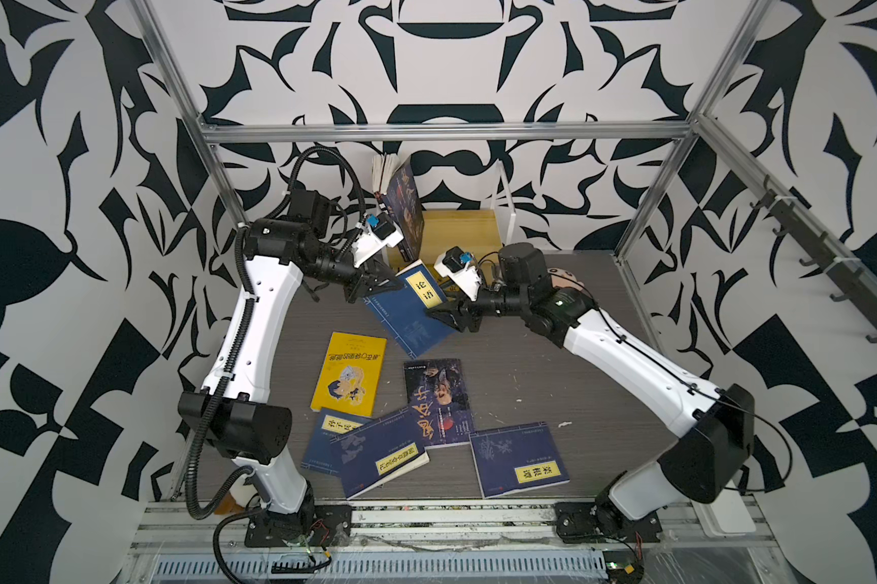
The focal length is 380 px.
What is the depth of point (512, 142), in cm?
100.2
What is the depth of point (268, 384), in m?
0.486
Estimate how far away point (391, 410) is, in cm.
90.7
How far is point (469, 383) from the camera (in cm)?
94.7
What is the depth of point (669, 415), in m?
0.460
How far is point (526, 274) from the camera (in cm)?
58.4
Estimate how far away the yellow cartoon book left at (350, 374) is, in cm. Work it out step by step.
Endpoints: (320, 369), (379, 379)
Physical span ≈ 14.9 cm
Span in the image = √((379 - 320)² + (379 - 369)²) = 60 px
Distance from the camera = focal length · physical span / span in the image = 380 · 14.9 / 60 = 94.4 cm
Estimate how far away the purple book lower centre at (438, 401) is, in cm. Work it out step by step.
Endpoints: (410, 406), (467, 396)
Physical span ≈ 14.0 cm
Span in the image = √((467 - 410)² + (406 - 396)²) = 58 px
Distance from the camera = focal length · physical span / span in the image = 380 · 14.0 / 58 = 91.7 cm
